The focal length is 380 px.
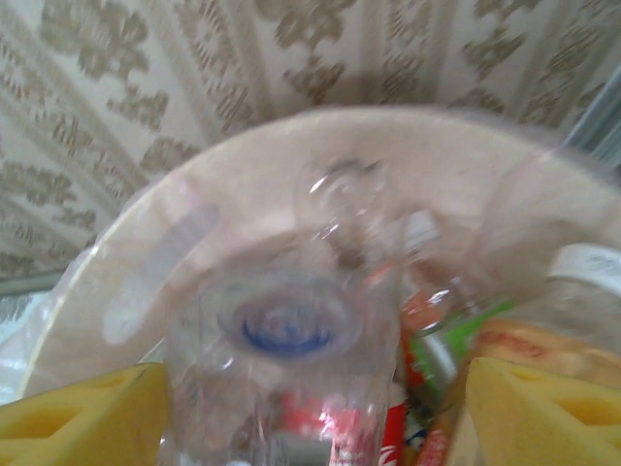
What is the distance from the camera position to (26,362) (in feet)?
0.462

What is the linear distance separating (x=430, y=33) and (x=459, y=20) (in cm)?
2.1

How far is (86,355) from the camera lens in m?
0.162

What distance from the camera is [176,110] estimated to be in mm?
310

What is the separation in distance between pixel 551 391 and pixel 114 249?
0.556ft

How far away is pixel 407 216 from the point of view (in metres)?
0.239

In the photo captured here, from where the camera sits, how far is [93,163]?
0.352m

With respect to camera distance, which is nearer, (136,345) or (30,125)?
(136,345)

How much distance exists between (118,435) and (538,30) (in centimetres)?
35.5

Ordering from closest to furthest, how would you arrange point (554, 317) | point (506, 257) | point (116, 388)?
point (116, 388) < point (554, 317) < point (506, 257)

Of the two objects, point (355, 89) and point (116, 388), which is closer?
point (116, 388)

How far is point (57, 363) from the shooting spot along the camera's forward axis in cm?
14.8

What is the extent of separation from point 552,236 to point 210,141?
280 millimetres

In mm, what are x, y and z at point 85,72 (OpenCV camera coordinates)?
(-164, -115, 270)

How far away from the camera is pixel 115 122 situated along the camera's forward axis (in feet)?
1.030

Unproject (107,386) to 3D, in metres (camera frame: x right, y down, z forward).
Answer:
(-0.042, 0.031, 0.076)

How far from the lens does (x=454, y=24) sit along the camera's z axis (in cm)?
27.3

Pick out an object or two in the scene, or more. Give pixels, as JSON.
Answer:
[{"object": "blurred clear bottle", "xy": [286, 331]}]
